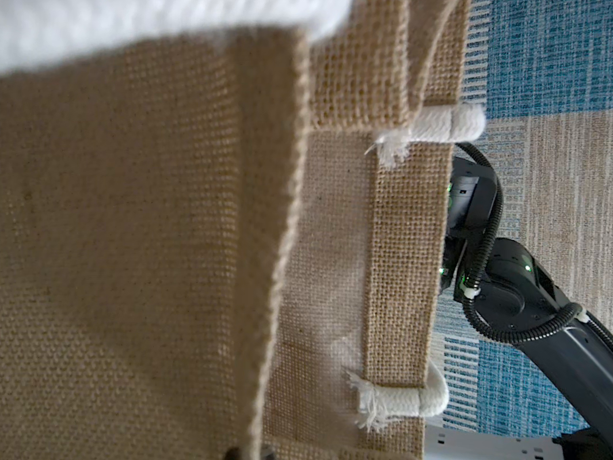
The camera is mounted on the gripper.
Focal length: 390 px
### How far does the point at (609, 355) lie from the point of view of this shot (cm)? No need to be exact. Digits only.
39

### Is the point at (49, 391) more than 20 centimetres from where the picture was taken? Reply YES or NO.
NO.

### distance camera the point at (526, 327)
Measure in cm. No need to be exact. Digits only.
40

